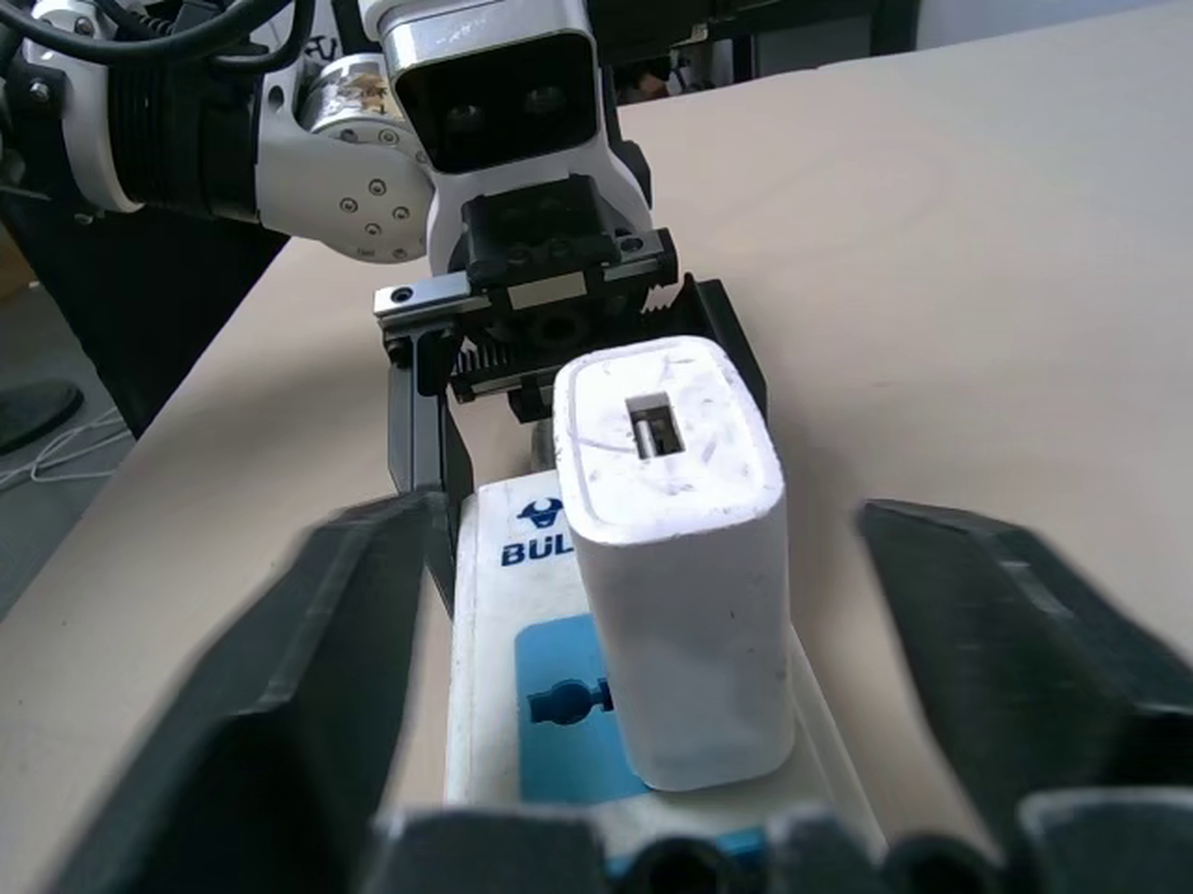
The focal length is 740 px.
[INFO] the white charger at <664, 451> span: 64 millimeters
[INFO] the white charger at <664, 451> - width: 24 millimeters
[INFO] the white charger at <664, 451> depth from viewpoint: 93 millimeters
